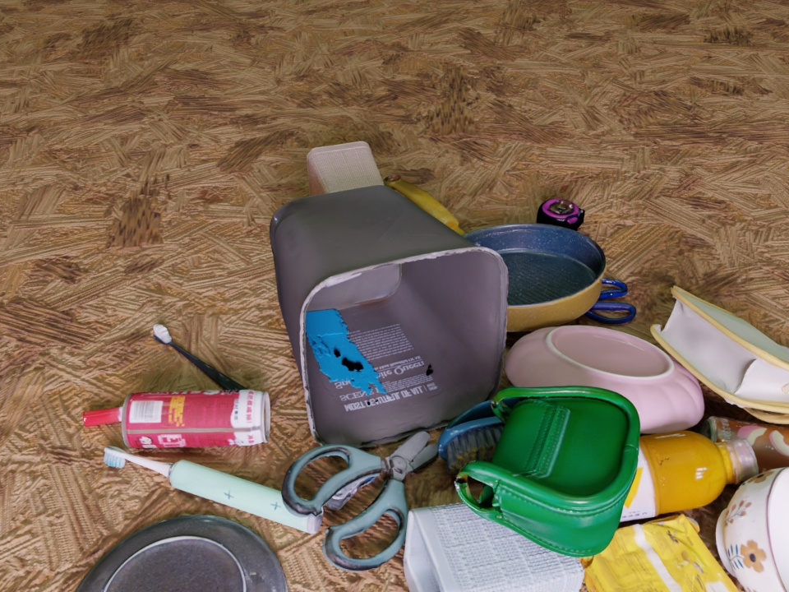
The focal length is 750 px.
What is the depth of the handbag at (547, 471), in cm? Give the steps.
Opposite edges: (456, 474), (635, 473)
Real size across the line of sight ~ 13.4 cm
Size in the image = sqrt((635 - 456)**2 + (474 - 473)**2) = 179 px
Distance from the camera = focal length * real size / size in the image = 750 * 13.4 / 179 = 56.1 cm
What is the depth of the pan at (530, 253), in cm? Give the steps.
Opposite edges: (385, 180), (626, 291)
Real size across the line of sight ~ 32.7 cm
Size in the image = sqrt((626 - 385)**2 + (291 - 180)**2) = 265 px
Distance from the camera = focal length * real size / size in the image = 750 * 32.7 / 265 = 92.5 cm
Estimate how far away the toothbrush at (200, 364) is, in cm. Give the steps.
Opposite edges: (152, 326), (238, 390)
Real size across the line of sight ~ 11.5 cm
Size in the image = sqrt((238 - 152)**2 + (390 - 326)**2) = 107 px
Distance from the camera = focal length * real size / size in the image = 750 * 11.5 / 107 = 80.6 cm
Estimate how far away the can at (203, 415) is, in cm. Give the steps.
Opposite edges: (118, 420), (270, 416)
Real size across the line of sight ~ 14.5 cm
Size in the image = sqrt((270 - 118)**2 + (420 - 416)**2) = 152 px
Distance from the camera = focal length * real size / size in the image = 750 * 14.5 / 152 = 71.5 cm
